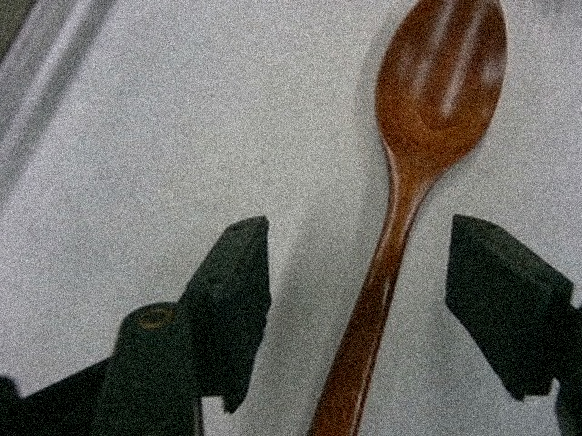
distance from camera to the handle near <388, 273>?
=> 5.0 inches
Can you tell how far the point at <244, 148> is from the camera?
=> 5.6 inches
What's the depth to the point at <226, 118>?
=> 5.6 inches
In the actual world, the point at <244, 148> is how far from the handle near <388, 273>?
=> 2.6 inches
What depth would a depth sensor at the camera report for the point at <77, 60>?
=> 5.8 inches
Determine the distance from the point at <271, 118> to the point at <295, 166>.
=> 0.8 inches
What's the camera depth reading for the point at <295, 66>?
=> 5.7 inches
